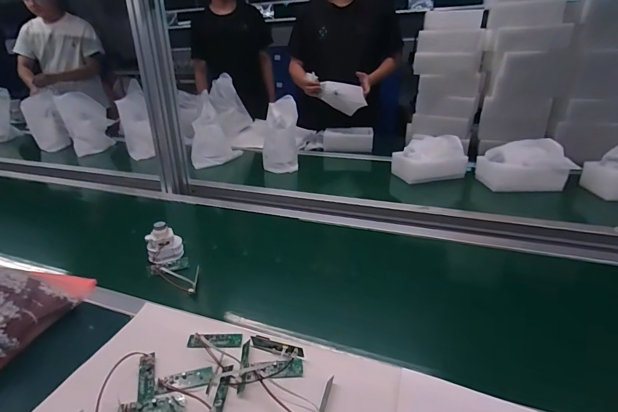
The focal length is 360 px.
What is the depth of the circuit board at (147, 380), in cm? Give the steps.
Edges: (148, 353), (145, 401)
Real span ~ 6.5 cm
Span in pixels = sqrt((148 - 145)**2 + (401 - 353)**2) = 48 px
Depth = focal length * real span / span in pixels = 360 * 6.5 / 48 = 48.8 cm
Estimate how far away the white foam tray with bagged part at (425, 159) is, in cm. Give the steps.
Edges: (391, 166), (468, 157)
Real span ~ 25.8 cm
Span in pixels = sqrt((468 - 391)**2 + (166 - 157)**2) = 78 px
Depth = focal length * real span / span in pixels = 360 * 25.8 / 78 = 119.1 cm
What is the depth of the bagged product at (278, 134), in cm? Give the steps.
Edges: (280, 98), (280, 173)
Real span ~ 27.8 cm
Span in pixels = 173 - 98 = 75 px
Depth = focal length * real span / span in pixels = 360 * 27.8 / 75 = 133.4 cm
